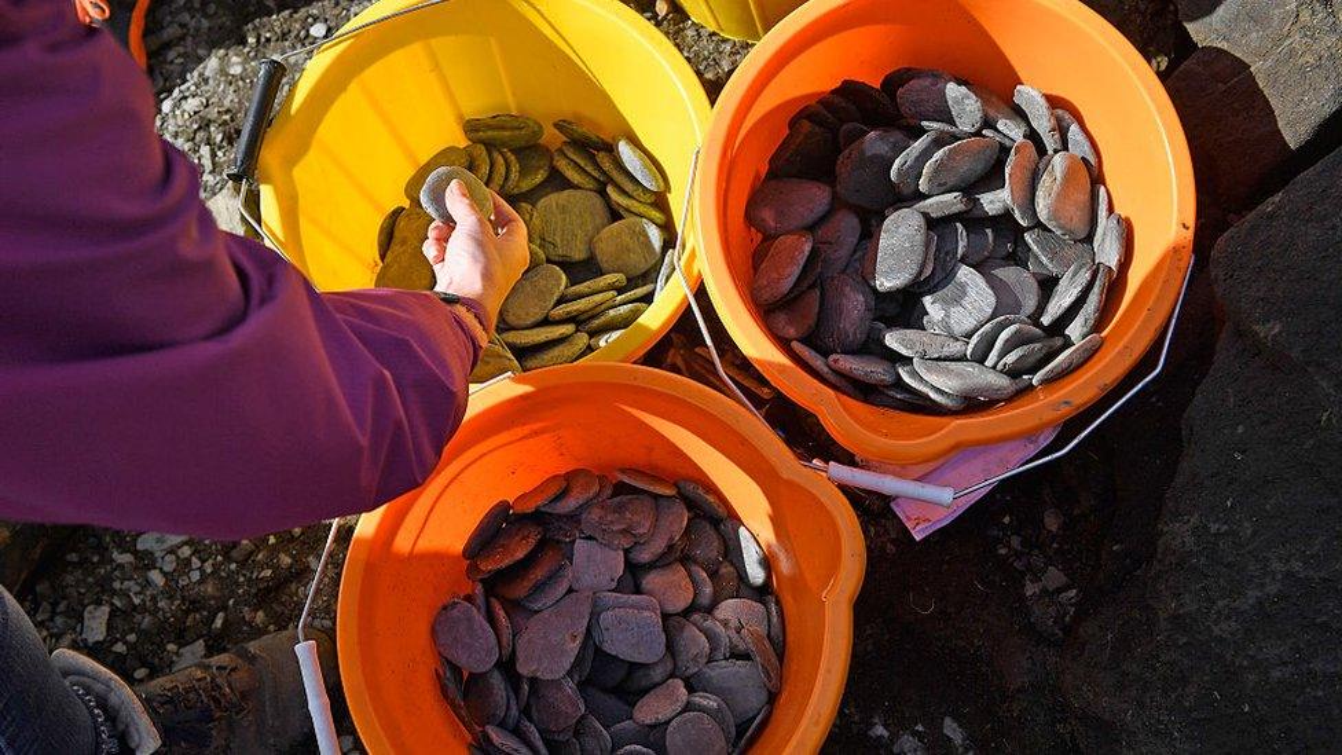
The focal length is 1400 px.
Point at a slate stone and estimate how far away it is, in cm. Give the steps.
Position in the image: (965, 378)
Endpoints: (913, 366), (1015, 391)
Size in the image = sqrt((1015 - 913)**2 + (391 - 366)**2) = 105 px
True size ~ 6.5 cm
Depth = focal length * true size / size in the image = 1400 * 6.5 / 105 = 86.7 cm
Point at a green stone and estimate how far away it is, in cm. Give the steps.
Position in the image: (569, 224)
Endpoints: (541, 249), (600, 197)
Size in the image = sqrt((600 - 541)**2 + (249 - 197)**2) = 79 px
True size ~ 5.8 cm
Depth = focal length * true size / size in the image = 1400 * 5.8 / 79 = 102.8 cm
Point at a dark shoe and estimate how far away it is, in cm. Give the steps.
Position in the image: (237, 699)
Endpoints: (154, 722), (334, 671)
Size in the image = sqrt((334 - 154)**2 + (722 - 671)**2) = 187 px
True size ~ 12.5 cm
Depth = focal length * true size / size in the image = 1400 * 12.5 / 187 = 93.6 cm
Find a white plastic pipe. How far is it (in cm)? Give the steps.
Position in the image: (890, 484)
Endpoints: (825, 471), (954, 498)
Size in the image = sqrt((954 - 825)**2 + (498 - 471)**2) = 132 px
True size ~ 7.8 cm
Depth = focal length * true size / size in the image = 1400 * 7.8 / 132 = 82.7 cm
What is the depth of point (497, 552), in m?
0.895
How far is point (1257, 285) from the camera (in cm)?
84.4
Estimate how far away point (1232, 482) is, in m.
0.842
